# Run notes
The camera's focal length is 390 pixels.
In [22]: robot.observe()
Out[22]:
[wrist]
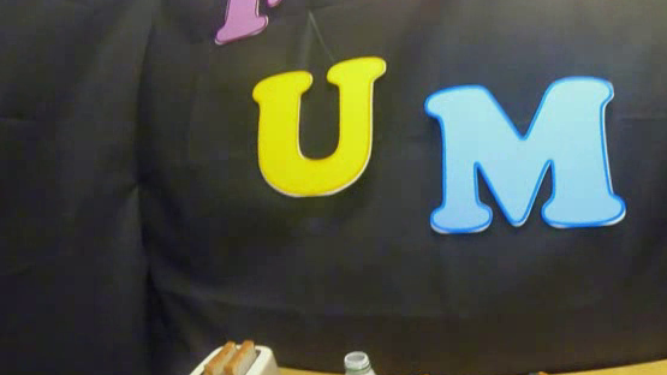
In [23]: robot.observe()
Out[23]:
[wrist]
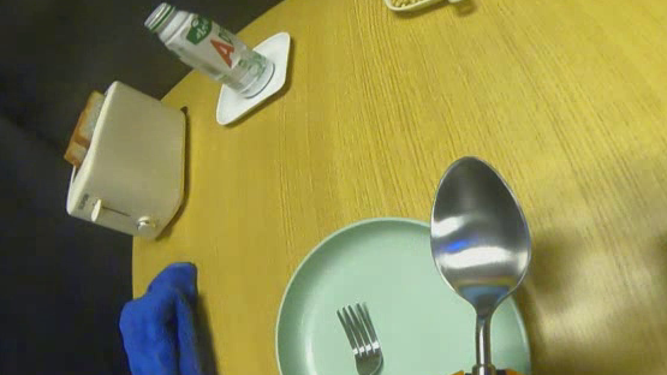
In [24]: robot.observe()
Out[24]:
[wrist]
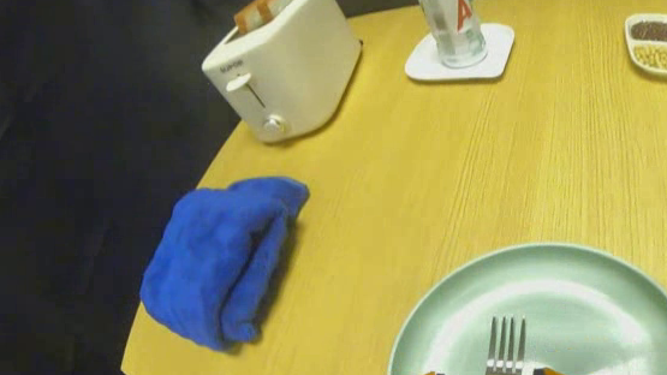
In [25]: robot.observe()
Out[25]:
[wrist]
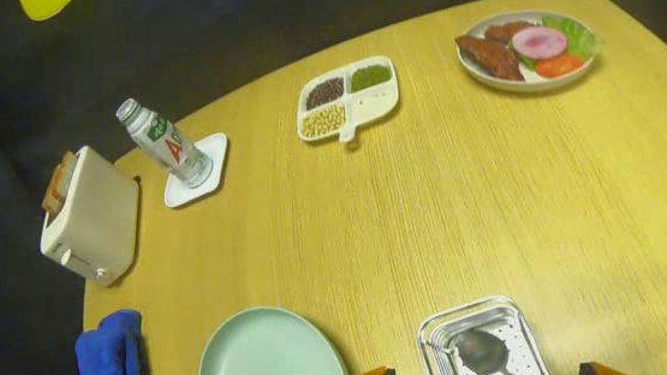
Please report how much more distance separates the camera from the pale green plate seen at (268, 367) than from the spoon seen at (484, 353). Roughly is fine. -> That's about 11 cm.
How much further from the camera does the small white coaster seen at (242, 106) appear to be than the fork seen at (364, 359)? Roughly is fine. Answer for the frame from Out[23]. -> Just about 23 cm.
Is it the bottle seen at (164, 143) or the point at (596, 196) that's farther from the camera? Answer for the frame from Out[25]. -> The bottle seen at (164, 143) is the farther one.
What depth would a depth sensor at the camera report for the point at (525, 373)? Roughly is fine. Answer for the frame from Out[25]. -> Around 26 cm.
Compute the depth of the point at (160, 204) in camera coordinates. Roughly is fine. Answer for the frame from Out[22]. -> It's 82 cm away.
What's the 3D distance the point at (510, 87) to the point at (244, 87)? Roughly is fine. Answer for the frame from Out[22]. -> Estimated: 49 cm.
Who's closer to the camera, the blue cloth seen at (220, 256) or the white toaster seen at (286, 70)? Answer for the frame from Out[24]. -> It looks like the blue cloth is nearer.
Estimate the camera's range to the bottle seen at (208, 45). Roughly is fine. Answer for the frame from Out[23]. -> Roughly 42 cm.
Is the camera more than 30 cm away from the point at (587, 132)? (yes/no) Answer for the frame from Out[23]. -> No
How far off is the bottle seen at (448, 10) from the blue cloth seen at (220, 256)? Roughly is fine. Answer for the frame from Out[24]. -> The distance is about 36 cm.
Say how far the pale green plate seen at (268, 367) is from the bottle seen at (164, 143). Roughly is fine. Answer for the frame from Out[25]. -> Looks like 36 cm.
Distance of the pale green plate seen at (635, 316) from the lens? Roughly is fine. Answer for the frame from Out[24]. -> About 18 cm from the camera.
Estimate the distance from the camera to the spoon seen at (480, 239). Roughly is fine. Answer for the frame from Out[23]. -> Somewhere near 14 cm.
